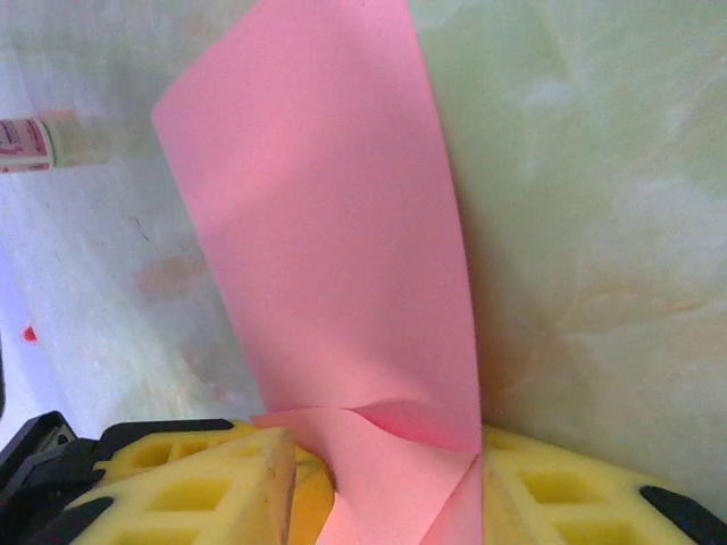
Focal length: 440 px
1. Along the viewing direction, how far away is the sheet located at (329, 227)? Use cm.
roughly 10.3 centimeters
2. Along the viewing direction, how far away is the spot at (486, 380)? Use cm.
roughly 8.6 centimeters
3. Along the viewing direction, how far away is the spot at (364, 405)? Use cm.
roughly 11.2 centimeters
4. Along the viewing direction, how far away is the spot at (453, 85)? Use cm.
roughly 7.4 centimeters
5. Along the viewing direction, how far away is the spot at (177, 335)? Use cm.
roughly 19.8 centimeters
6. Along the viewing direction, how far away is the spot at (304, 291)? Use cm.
roughly 11.7 centimeters
